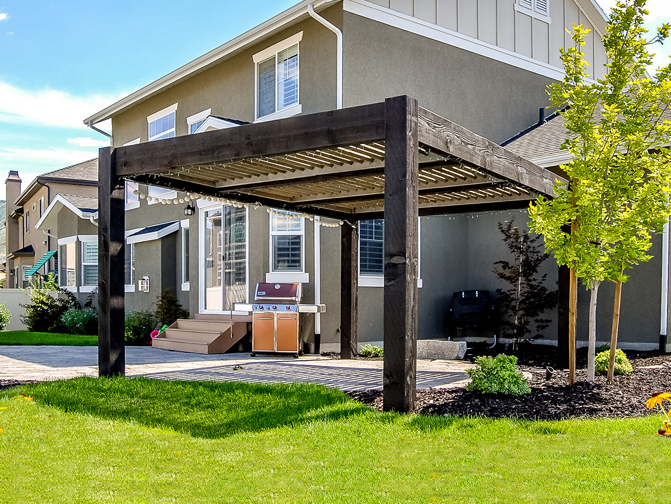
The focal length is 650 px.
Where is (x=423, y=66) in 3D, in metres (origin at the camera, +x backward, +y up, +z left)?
(-13.57, 3.86, -1.84)

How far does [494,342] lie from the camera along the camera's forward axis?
45.7ft

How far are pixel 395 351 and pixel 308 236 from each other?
6878 millimetres

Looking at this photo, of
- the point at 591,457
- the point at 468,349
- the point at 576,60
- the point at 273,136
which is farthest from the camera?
the point at 468,349

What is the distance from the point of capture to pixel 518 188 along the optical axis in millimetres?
8766

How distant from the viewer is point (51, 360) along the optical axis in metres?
11.3

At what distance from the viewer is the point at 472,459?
480 centimetres

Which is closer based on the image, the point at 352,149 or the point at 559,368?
the point at 352,149

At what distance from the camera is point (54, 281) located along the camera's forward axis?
23109mm

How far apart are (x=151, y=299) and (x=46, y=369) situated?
7.35 metres

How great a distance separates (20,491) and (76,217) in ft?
62.4

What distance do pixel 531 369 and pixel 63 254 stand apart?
18.8 meters

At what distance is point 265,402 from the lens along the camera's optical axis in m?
6.62

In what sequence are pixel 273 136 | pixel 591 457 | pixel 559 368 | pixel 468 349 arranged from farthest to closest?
pixel 468 349 > pixel 559 368 > pixel 273 136 > pixel 591 457

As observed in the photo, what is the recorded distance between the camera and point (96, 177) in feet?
93.9

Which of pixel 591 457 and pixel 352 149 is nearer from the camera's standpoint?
pixel 591 457

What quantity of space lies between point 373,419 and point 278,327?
638 centimetres

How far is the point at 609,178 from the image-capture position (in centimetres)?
746

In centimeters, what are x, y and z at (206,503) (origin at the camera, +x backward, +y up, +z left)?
(-401, -155, 80)

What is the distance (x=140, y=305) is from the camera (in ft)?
59.2

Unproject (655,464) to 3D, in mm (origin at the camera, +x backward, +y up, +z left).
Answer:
(-4648, -1519, -2285)

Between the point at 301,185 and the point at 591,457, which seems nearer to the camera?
the point at 591,457

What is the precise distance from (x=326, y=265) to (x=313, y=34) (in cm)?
446
